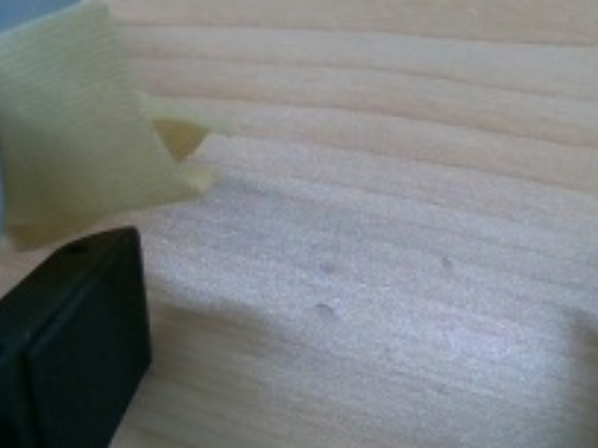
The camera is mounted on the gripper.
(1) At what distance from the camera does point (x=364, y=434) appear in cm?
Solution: 9.5 centimeters.
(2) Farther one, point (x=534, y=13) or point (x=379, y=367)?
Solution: Point (x=534, y=13).
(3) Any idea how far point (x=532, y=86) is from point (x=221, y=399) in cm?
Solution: 8.5 centimeters.
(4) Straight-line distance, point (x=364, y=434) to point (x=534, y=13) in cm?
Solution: 9.7 centimeters.
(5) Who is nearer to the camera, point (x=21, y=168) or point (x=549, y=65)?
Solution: Point (x=21, y=168).
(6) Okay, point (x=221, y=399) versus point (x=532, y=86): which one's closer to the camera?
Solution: Point (x=221, y=399).
